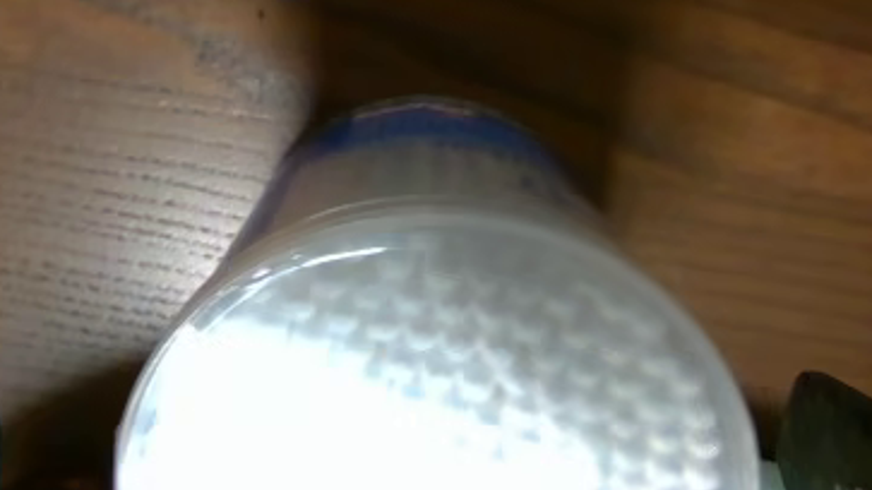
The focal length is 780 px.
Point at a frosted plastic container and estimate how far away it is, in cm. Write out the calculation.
Position in the image: (438, 419)
Edges: (159, 349), (712, 349)
Apparent size = 712 − 159 = 553 px
Real size ≈ 6.6 cm
Distance = focal length × real size ÷ apparent size = 780 × 6.6 ÷ 553 = 9.3 cm
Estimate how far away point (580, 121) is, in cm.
16.6
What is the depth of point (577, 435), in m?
0.094
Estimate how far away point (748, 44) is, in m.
0.160
